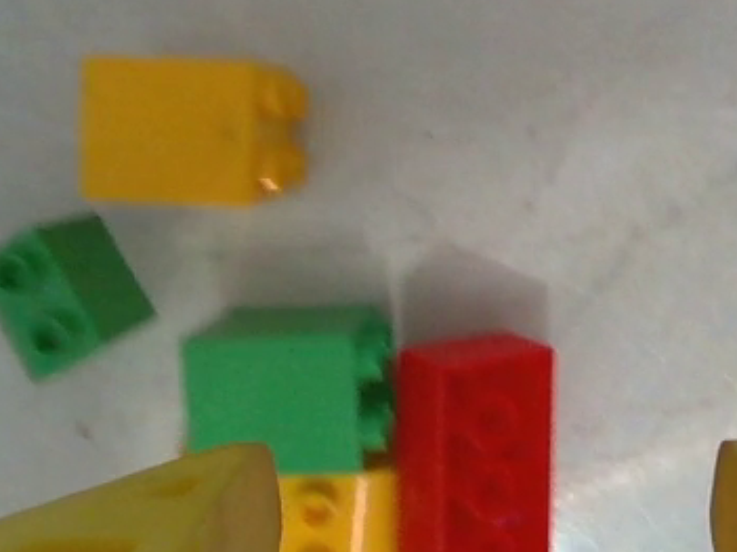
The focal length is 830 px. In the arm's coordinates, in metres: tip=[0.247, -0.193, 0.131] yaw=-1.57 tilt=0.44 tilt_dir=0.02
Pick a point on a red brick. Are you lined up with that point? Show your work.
Red brick: at (473, 483)
Where the gripper would land: (492, 307)
Offset right in the picture ~ -0.005 m
Offset up in the picture ~ -0.035 m
Picture right, in the arm's axes = (cos(yaw), sin(yaw)) = (cos(-1.57), sin(-1.57)) = (0.001, -1.000)
Picture up, in the arm's axes = (-sin(yaw), cos(yaw)) = (1.000, 0.001)
Move = offset right * picture right + offset up * picture up = -0.005 * (0.001, -1.000) + (-0.035) * (1.000, 0.001) = (-0.035, 0.005) m
Goal = tip + move = (0.247, -0.193) + (-0.035, 0.005) = (0.212, -0.188) m
Length of the move = sqrt((-0.035)**2 + 0.005**2) = 0.035 m
Lined up (within 0.02 m)? 0.035 >= 0.02, so no
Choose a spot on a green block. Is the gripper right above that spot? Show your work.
Green block: at (284, 387)
Where the gripper would land: (492, 307)
Offset right in the picture ~ -0.045 m
Offset up in the picture ~ -0.012 m
Picture right, in the arm's axes = (cos(yaw), sin(yaw)) = (cos(-1.57), sin(-1.57)) = (0.001, -1.000)
Picture up, in the arm's axes = (-sin(yaw), cos(yaw)) = (1.000, 0.001)
Move = offset right * picture right + offset up * picture up = -0.045 * (0.001, -1.000) + (-0.012) * (1.000, 0.001) = (-0.012, 0.045) m
Goal = tip + move = (0.247, -0.193) + (-0.012, 0.045) = (0.235, -0.148) m
Length of the move = sqrt((-0.012)**2 + 0.045**2) = 0.047 m
Lined up (within 0.02 m)? 0.047 >= 0.02, so no
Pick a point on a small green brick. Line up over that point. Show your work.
Small green brick: at (57, 292)
Where the gripper would land: (492, 307)
Offset right in the picture ~ -0.097 m
Offset up in the picture ~ 0.008 m
Picture right, in the arm's axes = (cos(yaw), sin(yaw)) = (cos(-1.57), sin(-1.57)) = (0.001, -1.000)
Picture up, in the arm's axes = (-sin(yaw), cos(yaw)) = (1.000, 0.001)
Move = offset right * picture right + offset up * picture up = -0.097 * (0.001, -1.000) + 0.008 * (1.000, 0.001) = (0.008, 0.097) m
Goal = tip + move = (0.247, -0.193) + (0.008, 0.097) = (0.255, -0.096) m
Length of the move = sqrt(0.008**2 + 0.097**2) = 0.097 m
Lined up already (within 0.02 m)? 0.097 >= 0.02, so no
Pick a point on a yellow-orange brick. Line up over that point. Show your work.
Yellow-orange brick: at (183, 131)
Where the gripper would land: (492, 307)
Offset right in the picture ~ -0.066 m
Offset up in the picture ~ 0.044 m
Picture right, in the arm's axes = (cos(yaw), sin(yaw)) = (cos(-1.57), sin(-1.57)) = (0.001, -1.000)
Picture up, in the arm's axes = (-sin(yaw), cos(yaw)) = (1.000, 0.001)
Move = offset right * picture right + offset up * picture up = -0.066 * (0.001, -1.000) + 0.044 * (1.000, 0.001) = (0.044, 0.066) m
Goal = tip + move = (0.247, -0.193) + (0.044, 0.066) = (0.291, -0.127) m
Length of the move = sqrt(0.044**2 + 0.066**2) = 0.079 m
Lined up already (within 0.02 m)? 0.079 >= 0.02, so no
